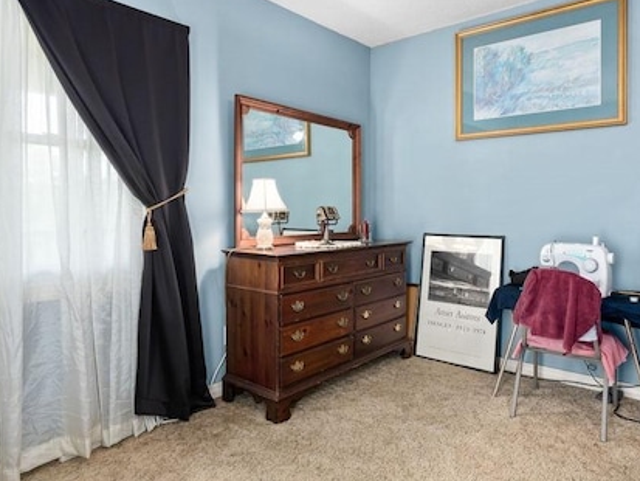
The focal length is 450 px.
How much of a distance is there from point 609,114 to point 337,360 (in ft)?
7.80

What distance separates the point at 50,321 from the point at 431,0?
305 centimetres

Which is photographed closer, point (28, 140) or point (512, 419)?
point (28, 140)

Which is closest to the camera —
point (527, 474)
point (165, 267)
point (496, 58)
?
point (527, 474)

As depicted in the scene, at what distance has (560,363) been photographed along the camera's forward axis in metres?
3.08

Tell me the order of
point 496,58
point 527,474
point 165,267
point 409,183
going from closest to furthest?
1. point 527,474
2. point 165,267
3. point 496,58
4. point 409,183

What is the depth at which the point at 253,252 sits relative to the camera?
2.71m

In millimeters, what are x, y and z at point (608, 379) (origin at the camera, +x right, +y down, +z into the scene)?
(1446, 691, 2213)

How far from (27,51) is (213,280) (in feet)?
4.98

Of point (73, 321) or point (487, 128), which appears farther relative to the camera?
point (487, 128)

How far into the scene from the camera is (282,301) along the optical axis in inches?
102

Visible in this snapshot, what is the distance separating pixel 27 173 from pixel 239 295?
1.25 metres

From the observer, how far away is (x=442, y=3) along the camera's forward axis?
3.14 meters

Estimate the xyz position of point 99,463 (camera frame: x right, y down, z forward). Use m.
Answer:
(-1.01, 1.03, 2.26)

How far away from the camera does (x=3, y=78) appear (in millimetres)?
2037

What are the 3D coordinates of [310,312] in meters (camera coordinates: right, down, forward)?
(-0.05, 0.43, 2.76)

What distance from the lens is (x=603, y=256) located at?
257cm

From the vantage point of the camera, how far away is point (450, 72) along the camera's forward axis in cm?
352

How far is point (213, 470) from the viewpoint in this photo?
84.7 inches

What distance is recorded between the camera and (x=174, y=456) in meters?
2.28

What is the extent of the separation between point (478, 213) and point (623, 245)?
1.01 m

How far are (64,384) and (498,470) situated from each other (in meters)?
2.05
